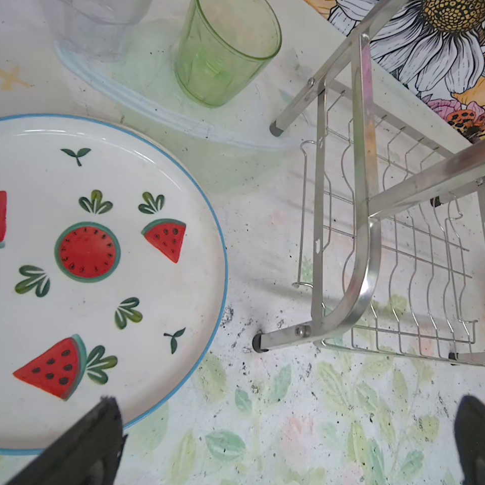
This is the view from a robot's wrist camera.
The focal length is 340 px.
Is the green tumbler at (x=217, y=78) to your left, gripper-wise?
Yes
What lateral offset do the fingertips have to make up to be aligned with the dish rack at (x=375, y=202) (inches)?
Right by 2.2 inches
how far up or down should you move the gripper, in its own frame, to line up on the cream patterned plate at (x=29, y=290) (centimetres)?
Down by 4.4 centimetres
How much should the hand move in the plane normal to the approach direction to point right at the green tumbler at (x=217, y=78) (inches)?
Left by 2.5 inches / up by 2.4 inches
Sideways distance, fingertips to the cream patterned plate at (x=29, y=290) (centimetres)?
Left by 16.4 centimetres
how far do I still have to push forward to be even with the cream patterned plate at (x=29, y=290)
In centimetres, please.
11.7 centimetres
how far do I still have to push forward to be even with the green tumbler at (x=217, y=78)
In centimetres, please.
27.6 centimetres
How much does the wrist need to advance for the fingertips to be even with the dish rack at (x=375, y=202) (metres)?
0.138 metres
